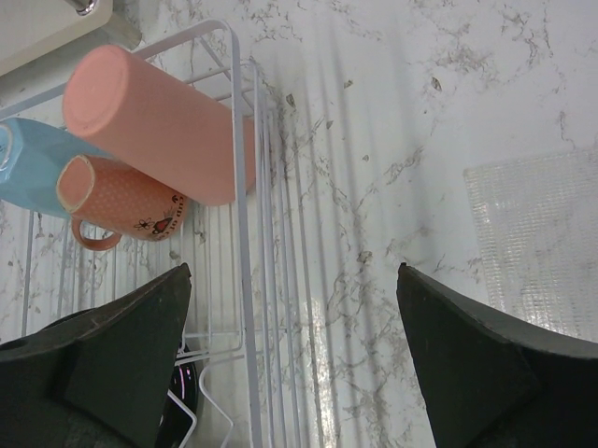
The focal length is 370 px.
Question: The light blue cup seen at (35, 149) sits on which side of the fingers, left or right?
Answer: Relative to my fingers, the light blue cup seen at (35, 149) is on my left.

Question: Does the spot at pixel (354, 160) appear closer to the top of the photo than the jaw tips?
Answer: Yes.

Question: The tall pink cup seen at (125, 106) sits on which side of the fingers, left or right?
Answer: Relative to my fingers, the tall pink cup seen at (125, 106) is on my left.

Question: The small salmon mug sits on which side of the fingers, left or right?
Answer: Relative to my fingers, the small salmon mug is on my left.

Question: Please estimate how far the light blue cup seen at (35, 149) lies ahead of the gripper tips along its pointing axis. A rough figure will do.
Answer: Counting only the direction the gripper points, the light blue cup seen at (35, 149) is ahead of the jaw tips by 0.15 meters.

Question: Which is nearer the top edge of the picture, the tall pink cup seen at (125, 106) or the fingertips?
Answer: The tall pink cup seen at (125, 106) is nearer the top of the picture than the fingertips.

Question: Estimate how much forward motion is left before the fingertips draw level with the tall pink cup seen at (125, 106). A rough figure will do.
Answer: The fingertips would come level with the tall pink cup seen at (125, 106) after a forward move of 0.10 meters.

